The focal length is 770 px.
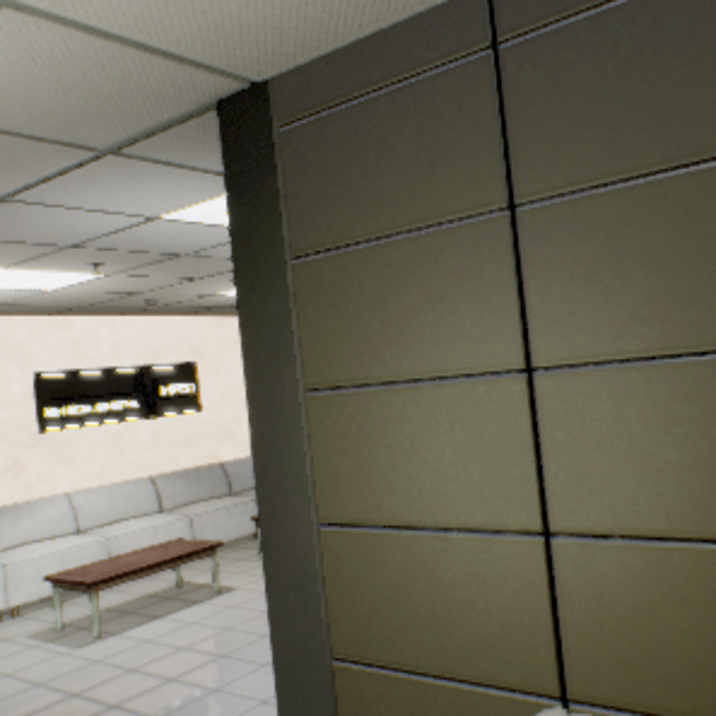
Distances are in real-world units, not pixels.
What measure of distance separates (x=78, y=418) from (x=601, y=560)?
28.8 feet

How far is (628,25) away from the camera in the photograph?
2.09m

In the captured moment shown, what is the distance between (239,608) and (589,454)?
20.1 feet

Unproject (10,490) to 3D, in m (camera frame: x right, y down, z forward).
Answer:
(-4.03, 1.55, 9.23)

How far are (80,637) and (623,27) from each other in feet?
23.3

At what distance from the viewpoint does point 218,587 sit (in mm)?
8319

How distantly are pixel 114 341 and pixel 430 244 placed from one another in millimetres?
8674

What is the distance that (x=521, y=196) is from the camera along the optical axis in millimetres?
2315

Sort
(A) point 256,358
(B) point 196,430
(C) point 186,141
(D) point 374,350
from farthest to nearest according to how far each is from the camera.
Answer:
(B) point 196,430 → (C) point 186,141 → (A) point 256,358 → (D) point 374,350

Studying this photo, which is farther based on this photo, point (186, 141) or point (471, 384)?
point (186, 141)

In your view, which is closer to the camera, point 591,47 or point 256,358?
point 591,47

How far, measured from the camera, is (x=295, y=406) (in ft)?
9.53

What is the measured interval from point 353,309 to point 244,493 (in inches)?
357

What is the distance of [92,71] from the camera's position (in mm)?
2718

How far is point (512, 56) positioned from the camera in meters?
2.32

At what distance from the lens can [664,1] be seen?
2.03 meters

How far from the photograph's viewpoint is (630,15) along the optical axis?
2087 mm

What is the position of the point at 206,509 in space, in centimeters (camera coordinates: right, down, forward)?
(-198, 201, 1032)

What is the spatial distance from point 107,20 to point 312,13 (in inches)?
24.4

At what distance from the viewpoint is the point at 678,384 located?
205 cm

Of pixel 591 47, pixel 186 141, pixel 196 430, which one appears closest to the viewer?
pixel 591 47

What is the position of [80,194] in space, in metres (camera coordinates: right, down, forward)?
(-1.50, -0.89, 4.28)

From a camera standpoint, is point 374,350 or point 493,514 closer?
point 493,514
